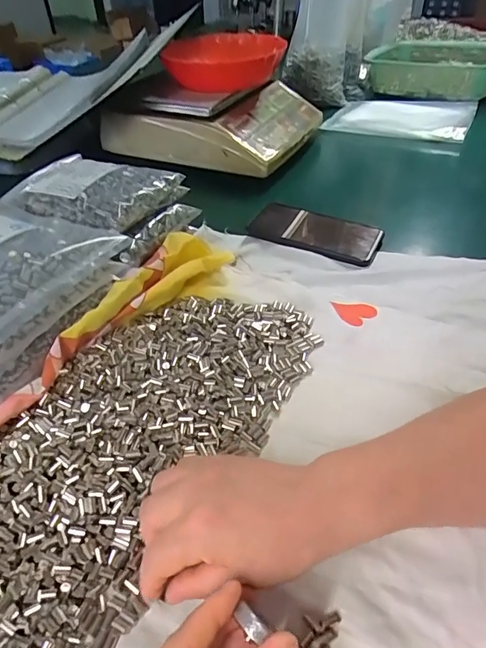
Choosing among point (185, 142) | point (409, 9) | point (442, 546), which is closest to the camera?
point (442, 546)

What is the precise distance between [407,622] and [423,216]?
52.8 cm

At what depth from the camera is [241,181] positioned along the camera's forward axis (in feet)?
2.33

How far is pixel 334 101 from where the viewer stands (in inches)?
38.28

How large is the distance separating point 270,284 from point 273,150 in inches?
12.58

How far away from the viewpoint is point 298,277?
19.83 inches

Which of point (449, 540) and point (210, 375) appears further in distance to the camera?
point (210, 375)

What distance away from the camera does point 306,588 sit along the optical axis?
0.874ft

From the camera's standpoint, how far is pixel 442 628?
247 mm

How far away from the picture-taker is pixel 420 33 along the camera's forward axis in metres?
1.23

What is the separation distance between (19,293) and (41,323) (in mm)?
36

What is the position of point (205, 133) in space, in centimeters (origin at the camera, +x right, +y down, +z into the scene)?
(-5.8, -29.5, 67.7)

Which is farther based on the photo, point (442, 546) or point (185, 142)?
point (185, 142)

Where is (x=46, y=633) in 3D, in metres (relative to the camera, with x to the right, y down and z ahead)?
(-0.114, 0.179, 0.252)

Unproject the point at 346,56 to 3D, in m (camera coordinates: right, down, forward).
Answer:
(0.227, -0.589, 0.965)

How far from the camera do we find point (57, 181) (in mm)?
493

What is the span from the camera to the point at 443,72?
2.949ft

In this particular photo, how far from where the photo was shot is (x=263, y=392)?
0.38m

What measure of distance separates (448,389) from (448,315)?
98 millimetres

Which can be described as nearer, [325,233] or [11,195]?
[11,195]

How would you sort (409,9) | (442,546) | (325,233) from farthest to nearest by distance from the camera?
(409,9) > (325,233) > (442,546)

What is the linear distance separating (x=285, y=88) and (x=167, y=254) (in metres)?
0.54

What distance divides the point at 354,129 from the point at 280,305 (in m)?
0.56
